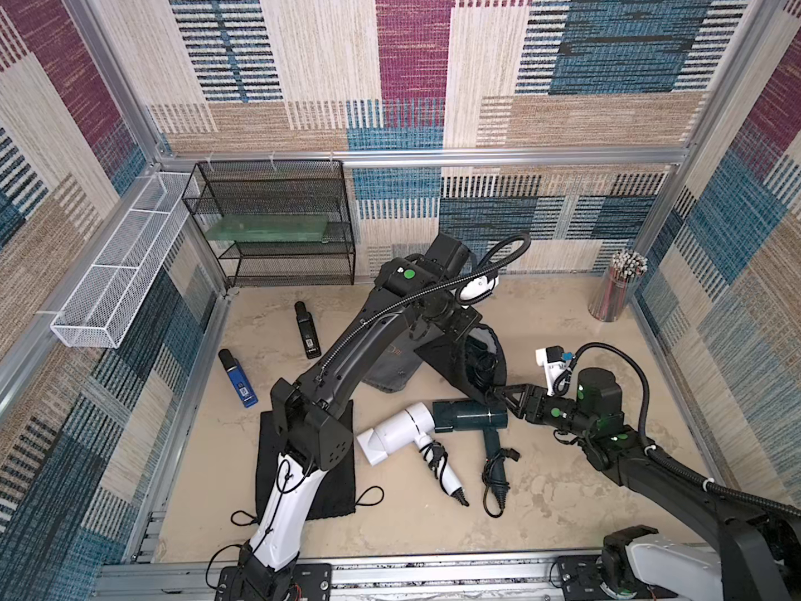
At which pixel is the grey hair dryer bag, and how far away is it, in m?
(391, 370), 1.028 m
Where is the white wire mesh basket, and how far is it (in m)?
(100, 308), 0.720 m
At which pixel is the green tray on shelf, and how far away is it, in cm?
(273, 228), 108.5 cm
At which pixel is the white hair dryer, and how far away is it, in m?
(395, 429), 0.891 m
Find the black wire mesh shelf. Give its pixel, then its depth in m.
(265, 222), 1.089 m
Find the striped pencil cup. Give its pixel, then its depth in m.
(608, 303), 1.080 m
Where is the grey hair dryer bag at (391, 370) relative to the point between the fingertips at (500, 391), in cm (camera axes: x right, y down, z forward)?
-22.6, -2.0, 18.4
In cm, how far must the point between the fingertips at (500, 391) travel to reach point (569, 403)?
14.3
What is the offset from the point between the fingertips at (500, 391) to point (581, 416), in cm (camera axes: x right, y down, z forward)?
11.1, 2.0, -12.6
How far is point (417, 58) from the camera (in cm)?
81.0
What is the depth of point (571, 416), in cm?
72.8
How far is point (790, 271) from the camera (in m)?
0.731
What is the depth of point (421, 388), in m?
1.006
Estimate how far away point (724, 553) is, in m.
0.443
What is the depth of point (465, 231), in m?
1.163
